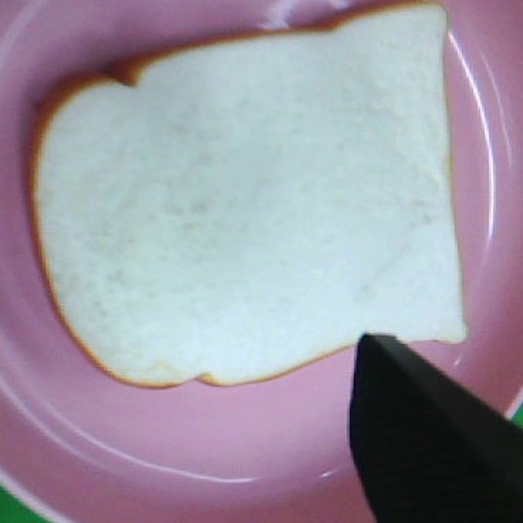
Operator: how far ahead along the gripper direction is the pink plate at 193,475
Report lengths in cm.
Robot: Still 8.1 cm.
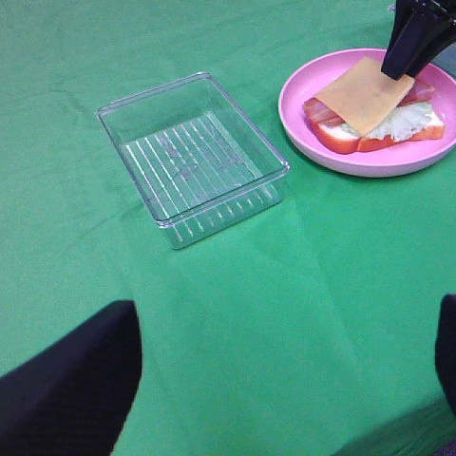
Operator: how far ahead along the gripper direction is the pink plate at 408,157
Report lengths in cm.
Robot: Still 38.6 cm.
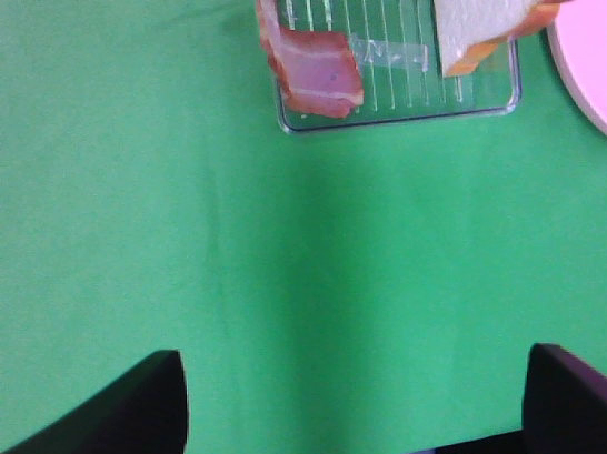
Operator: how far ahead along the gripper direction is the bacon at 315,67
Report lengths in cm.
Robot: Still 24.0 cm.
